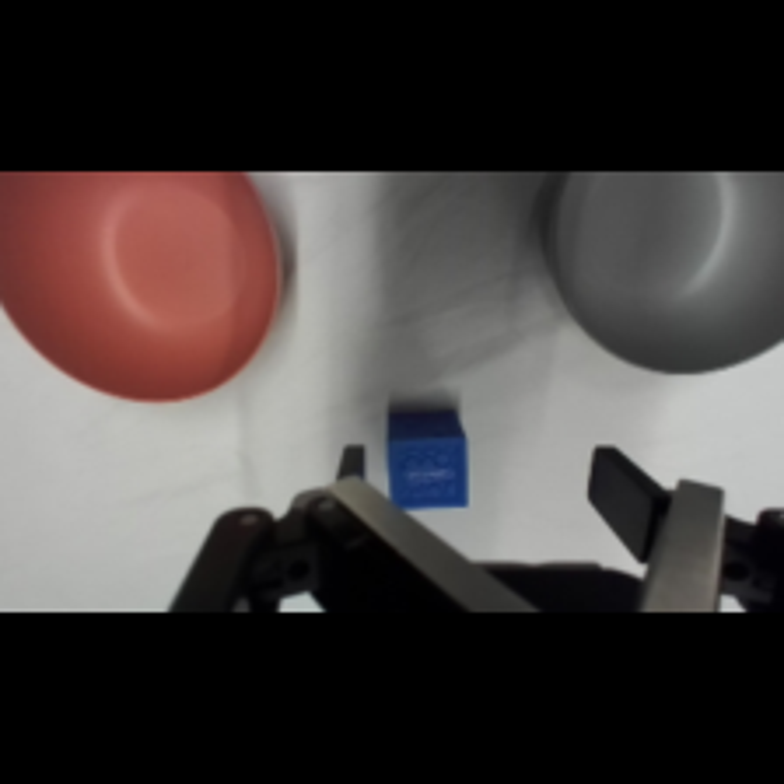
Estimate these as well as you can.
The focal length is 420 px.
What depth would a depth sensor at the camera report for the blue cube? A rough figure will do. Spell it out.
Thirty centimetres
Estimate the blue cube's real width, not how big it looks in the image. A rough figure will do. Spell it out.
Five centimetres
